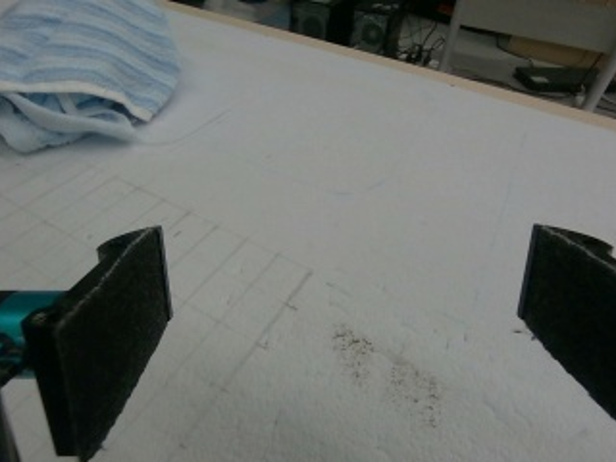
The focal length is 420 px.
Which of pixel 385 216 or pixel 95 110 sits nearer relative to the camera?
pixel 385 216

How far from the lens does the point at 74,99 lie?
0.862ft

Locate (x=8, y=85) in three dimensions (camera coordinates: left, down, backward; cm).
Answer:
(17.5, -8.5, -24.0)

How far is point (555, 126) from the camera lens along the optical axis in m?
0.332

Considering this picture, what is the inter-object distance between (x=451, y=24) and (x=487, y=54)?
2.026 feet

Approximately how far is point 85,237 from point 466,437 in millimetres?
195

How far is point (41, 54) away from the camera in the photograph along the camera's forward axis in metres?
0.262

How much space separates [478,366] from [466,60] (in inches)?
90.09

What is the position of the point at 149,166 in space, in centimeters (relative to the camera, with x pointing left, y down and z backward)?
(9.9, -4.0, -25.8)

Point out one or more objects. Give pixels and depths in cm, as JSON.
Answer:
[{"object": "little dark dirt", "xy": [387, 370], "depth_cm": 17.0}, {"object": "towel", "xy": [51, 66], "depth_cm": 25.6}]

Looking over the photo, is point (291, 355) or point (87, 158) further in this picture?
point (87, 158)

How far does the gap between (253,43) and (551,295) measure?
40.4 cm

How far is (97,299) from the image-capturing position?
0.067 meters

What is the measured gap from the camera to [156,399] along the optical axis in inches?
6.09

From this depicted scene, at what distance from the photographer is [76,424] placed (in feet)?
0.201

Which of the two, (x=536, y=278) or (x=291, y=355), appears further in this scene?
(x=291, y=355)

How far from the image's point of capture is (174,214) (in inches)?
8.99

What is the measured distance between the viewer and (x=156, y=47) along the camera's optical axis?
0.310 m
